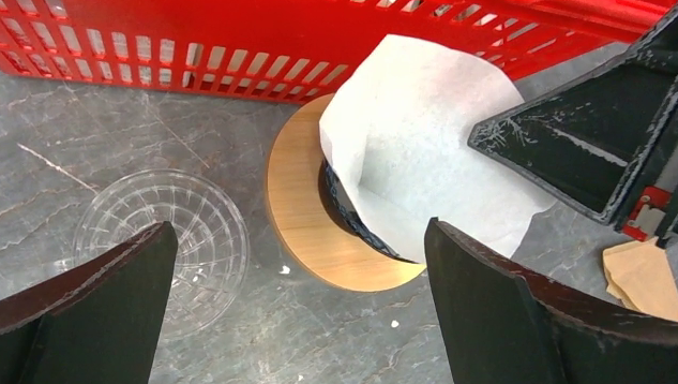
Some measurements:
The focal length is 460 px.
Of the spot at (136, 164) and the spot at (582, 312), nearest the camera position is the spot at (582, 312).
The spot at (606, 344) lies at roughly 2.6 in from the camera.
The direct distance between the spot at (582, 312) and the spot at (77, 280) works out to 3.7 in.
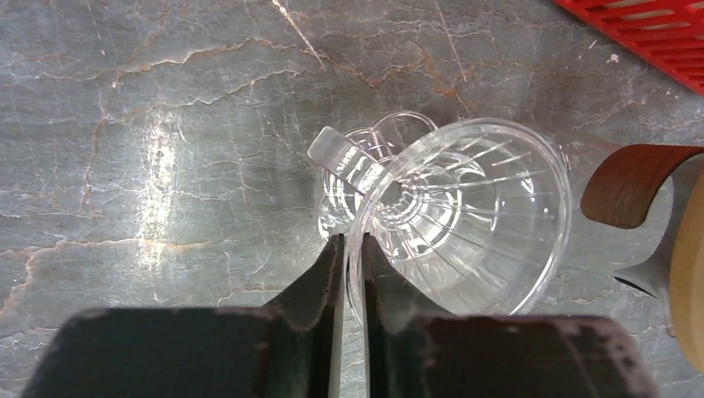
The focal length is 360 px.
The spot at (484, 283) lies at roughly 7.0 in from the camera.
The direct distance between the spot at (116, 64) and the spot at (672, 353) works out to 19.9 in.
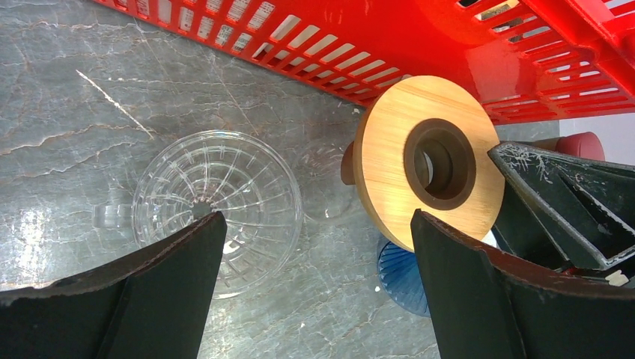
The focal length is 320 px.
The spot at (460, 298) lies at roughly 3.9 in from the camera.
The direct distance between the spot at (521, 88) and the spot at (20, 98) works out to 14.2 in.
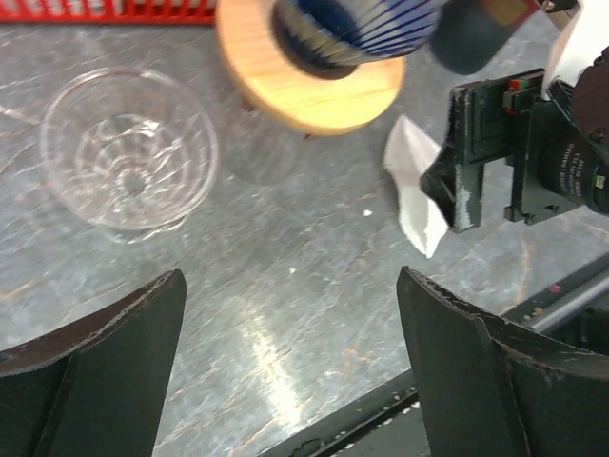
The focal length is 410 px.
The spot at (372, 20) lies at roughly 9.8 in from the camera.
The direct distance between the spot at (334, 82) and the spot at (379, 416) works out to 11.2 in.
